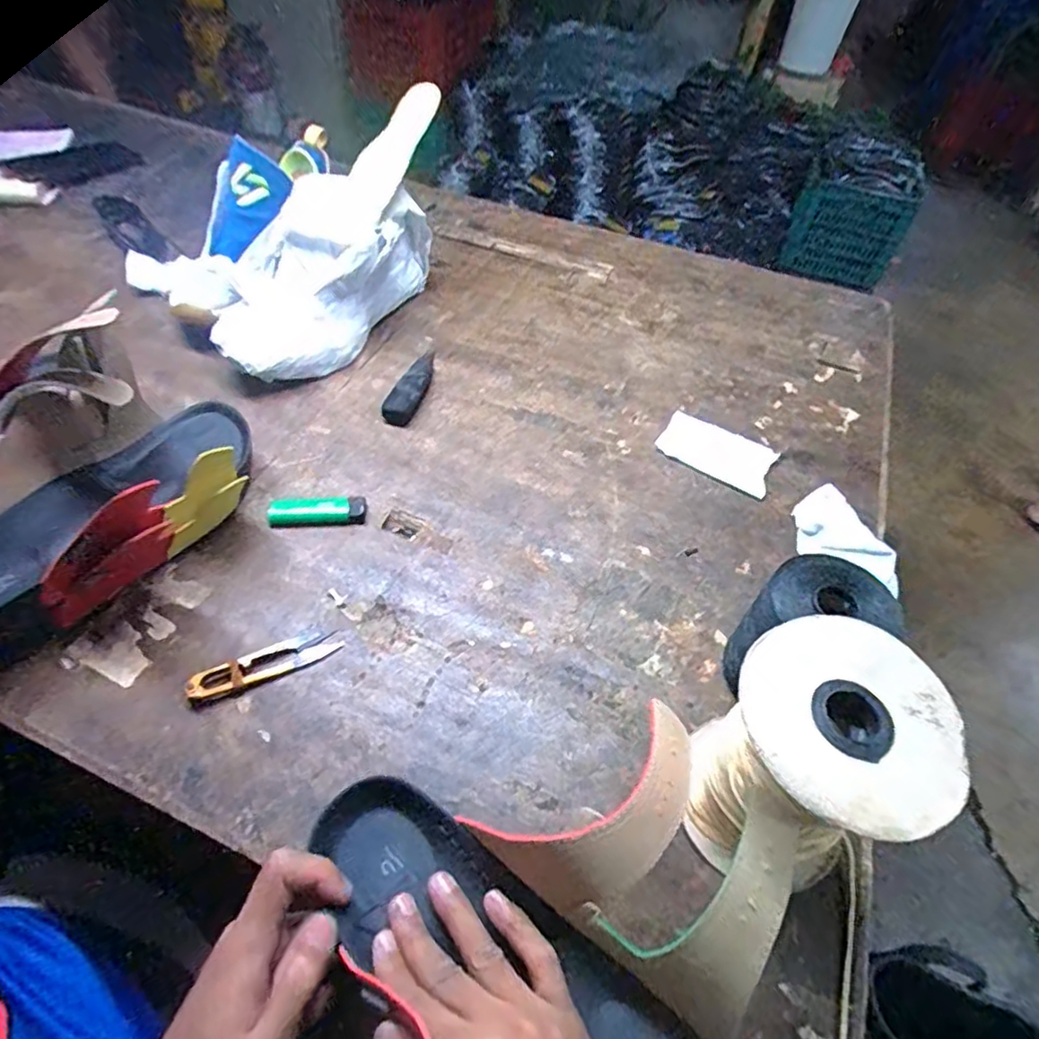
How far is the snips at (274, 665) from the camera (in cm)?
42.7
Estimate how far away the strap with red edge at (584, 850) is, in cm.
32.2
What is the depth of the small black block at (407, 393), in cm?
61.5
